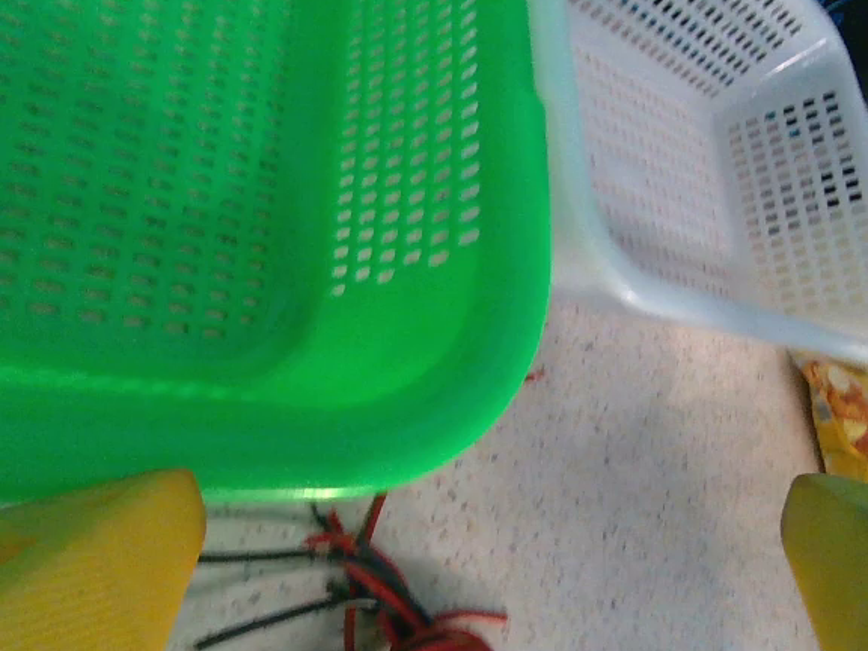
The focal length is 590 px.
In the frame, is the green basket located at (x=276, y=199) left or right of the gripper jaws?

left

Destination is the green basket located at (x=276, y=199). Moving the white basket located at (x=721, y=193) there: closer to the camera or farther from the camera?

closer

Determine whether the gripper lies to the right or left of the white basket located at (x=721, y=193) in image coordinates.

left

